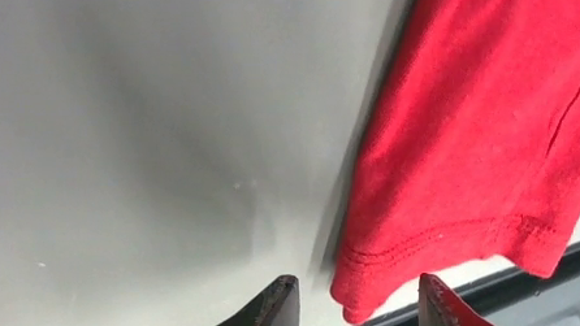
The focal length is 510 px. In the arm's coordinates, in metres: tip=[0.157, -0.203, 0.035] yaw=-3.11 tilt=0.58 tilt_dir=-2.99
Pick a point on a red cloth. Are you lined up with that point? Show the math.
Red cloth: at (576, 64)
Where the gripper would land: (314, 231)
Error right in the picture ~ 0.097 m
Error up in the picture ~ 0.034 m
Picture right, in the arm's axes = (cos(yaw), sin(yaw)) = (cos(-3.11), sin(-3.11)) = (-1.000, -0.032)
Picture up, in the arm's axes = (-sin(yaw), cos(yaw)) = (0.032, -1.000)
Move = error right * picture right + error up * picture up = 0.097 * (-1.000, -0.032) + 0.034 * (0.032, -1.000) = (-0.096, -0.037) m
New position = tip + move = (0.157, -0.203) + (-0.096, -0.037) = (0.061, -0.240) m
Distance to move = sqrt((-0.096)**2 + (-0.037)**2) = 0.103 m
Lined up (within 0.02 m)? 0.103 >= 0.02, so no
